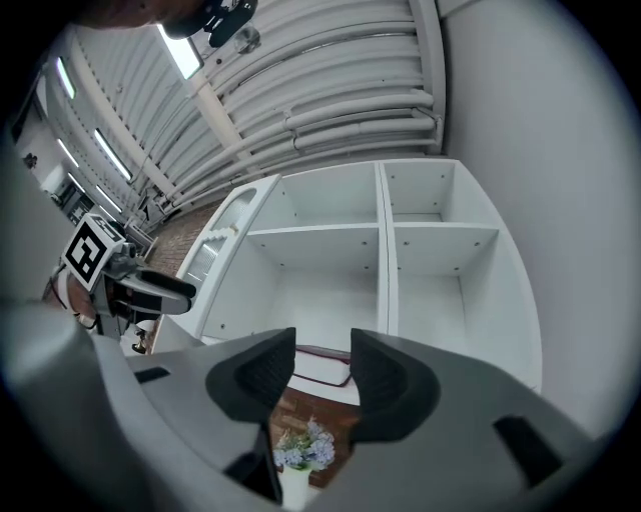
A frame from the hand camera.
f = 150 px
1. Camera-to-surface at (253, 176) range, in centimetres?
131.3 cm
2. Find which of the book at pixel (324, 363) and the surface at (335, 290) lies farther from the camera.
the surface at (335, 290)
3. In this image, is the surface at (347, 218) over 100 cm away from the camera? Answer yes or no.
no
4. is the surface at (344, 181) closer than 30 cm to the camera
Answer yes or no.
no
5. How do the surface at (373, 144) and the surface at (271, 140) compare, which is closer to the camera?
the surface at (373, 144)
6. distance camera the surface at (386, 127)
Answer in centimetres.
76.2 cm
